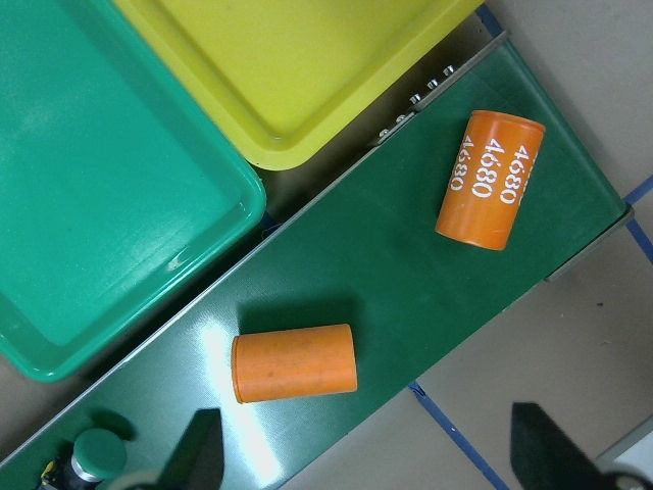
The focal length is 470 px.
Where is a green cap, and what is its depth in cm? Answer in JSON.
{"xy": [98, 451], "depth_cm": 34.0}
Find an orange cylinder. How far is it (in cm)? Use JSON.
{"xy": [500, 147], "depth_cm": 29.3}
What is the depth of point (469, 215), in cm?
30.3
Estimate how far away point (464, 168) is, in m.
0.306
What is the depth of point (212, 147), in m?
0.354
